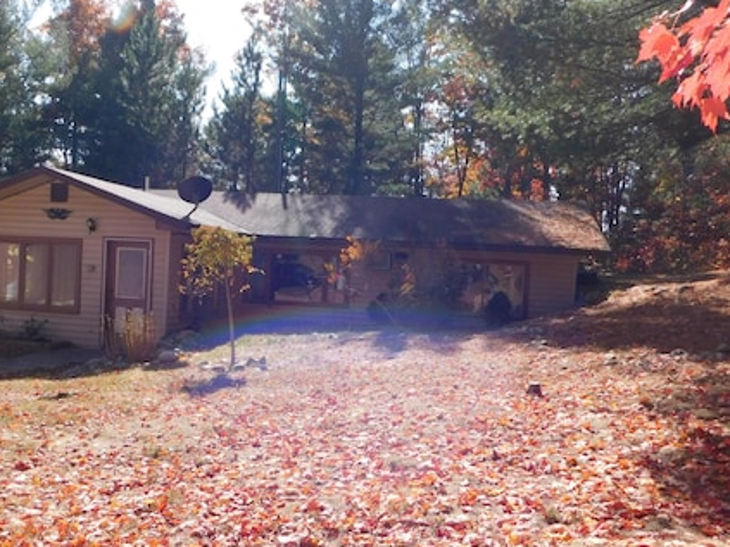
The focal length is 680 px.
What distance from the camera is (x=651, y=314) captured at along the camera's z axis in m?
13.3

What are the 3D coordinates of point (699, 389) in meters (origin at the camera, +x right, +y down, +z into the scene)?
(3.63, 1.27, 7.67)

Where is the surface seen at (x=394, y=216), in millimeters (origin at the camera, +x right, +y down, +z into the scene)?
(838, -1679, 20393)

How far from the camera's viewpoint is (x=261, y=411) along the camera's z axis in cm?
838

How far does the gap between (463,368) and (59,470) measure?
20.3ft

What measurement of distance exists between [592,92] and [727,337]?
567 cm

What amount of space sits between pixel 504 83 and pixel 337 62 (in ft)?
50.6

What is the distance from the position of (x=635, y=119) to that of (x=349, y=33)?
55.4 feet

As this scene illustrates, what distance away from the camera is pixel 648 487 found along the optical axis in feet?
16.6

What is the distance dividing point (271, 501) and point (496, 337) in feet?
30.8

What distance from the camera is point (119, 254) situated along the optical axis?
14.7 m

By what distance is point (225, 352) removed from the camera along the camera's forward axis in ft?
42.8

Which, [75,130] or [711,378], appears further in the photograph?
[75,130]

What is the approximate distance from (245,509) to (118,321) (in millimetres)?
10133

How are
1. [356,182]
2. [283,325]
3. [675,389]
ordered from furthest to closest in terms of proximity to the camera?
1. [356,182]
2. [283,325]
3. [675,389]

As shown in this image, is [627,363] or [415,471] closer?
[415,471]

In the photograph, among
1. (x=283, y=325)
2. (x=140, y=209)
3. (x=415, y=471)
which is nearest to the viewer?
(x=415, y=471)

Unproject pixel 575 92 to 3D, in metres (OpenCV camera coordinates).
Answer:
(4.12, -3.56, 13.97)

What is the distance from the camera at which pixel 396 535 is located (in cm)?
449

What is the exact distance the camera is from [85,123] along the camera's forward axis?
1226 inches

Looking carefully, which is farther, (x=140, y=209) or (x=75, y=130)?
(x=75, y=130)

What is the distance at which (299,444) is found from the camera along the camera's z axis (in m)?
6.87

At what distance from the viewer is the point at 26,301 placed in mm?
15142
